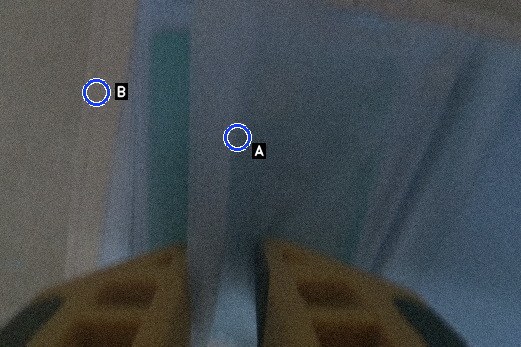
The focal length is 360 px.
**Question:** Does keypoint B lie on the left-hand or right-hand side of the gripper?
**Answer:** left

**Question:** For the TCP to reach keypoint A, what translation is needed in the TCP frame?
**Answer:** right 0.2 centimetres, then up 3.2 centimetres, then forward 0.6 centimetres

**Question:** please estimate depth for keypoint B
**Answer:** 10.0 centimetres

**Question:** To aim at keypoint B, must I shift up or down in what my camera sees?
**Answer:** up

